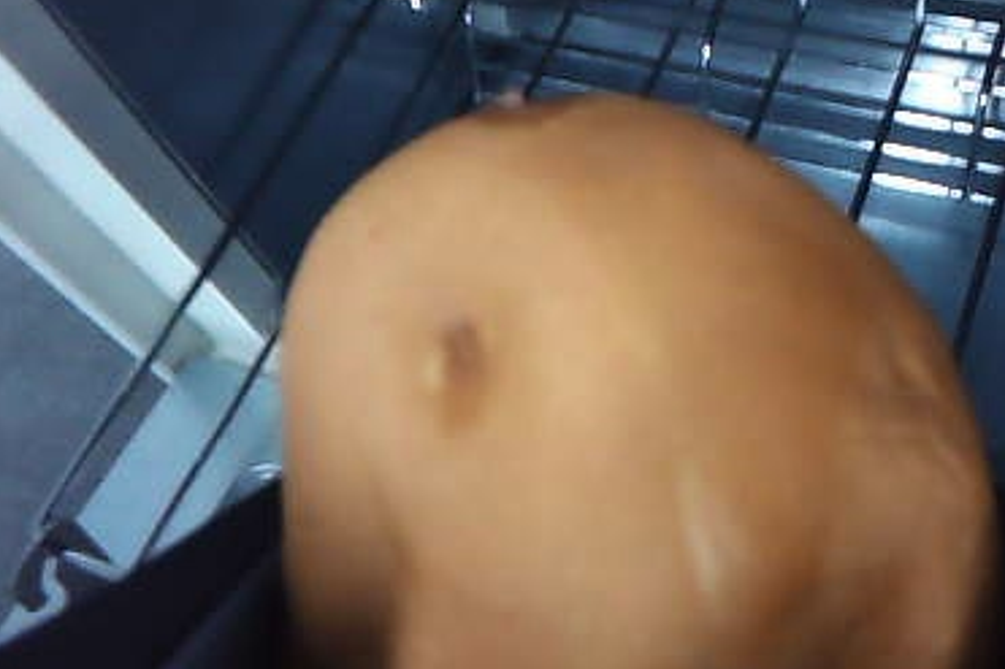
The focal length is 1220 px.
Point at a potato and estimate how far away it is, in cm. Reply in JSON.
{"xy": [629, 513], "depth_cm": 7.5}
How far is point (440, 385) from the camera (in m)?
0.08
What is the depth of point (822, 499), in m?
0.08
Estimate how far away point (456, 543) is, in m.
0.08
